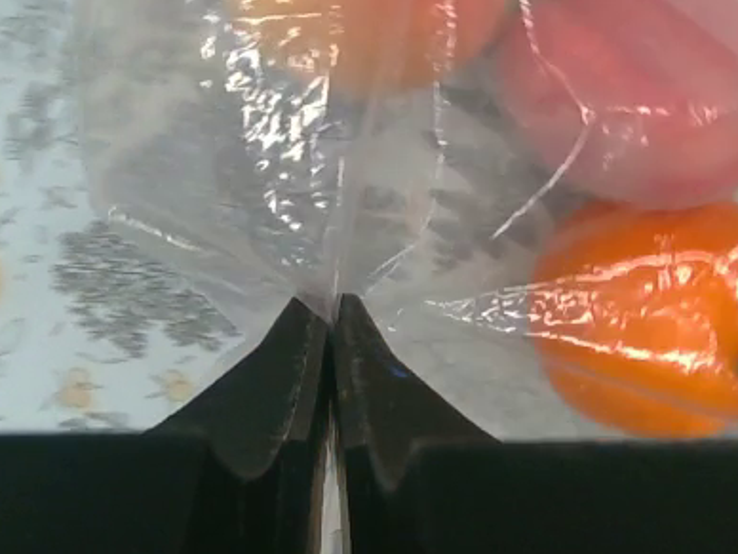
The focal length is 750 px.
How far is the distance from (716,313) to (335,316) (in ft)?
0.494

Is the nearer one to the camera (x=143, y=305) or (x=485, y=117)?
(x=485, y=117)

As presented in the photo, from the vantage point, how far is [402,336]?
0.278m

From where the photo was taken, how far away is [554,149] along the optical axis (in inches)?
9.42

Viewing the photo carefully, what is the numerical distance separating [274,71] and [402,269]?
3.24 inches

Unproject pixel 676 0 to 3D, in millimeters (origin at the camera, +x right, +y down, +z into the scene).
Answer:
(91, -82, 219)

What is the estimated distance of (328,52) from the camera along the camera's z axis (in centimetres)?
23.6

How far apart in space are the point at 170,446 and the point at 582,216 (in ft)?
0.741

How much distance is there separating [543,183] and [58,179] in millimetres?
174

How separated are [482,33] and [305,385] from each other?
16.5 cm

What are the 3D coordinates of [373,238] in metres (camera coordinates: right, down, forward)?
(0.002, -0.014, 0.265)

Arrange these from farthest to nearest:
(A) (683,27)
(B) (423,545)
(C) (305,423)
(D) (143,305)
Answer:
(D) (143,305) > (A) (683,27) > (C) (305,423) > (B) (423,545)

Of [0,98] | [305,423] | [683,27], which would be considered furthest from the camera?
[0,98]

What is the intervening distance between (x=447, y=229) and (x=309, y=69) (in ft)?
0.235

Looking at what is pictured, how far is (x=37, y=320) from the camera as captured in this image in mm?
299

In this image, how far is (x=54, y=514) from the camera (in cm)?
3.1

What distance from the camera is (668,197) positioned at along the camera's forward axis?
0.235 metres

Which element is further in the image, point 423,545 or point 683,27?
point 683,27

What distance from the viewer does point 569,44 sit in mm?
224

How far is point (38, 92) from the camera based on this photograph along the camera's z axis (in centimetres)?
25.5

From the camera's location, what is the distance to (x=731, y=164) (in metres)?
0.233

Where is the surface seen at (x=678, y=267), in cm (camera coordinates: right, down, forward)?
(9.3, -0.3, 22.9)

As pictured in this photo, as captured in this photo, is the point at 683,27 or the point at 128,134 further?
the point at 128,134
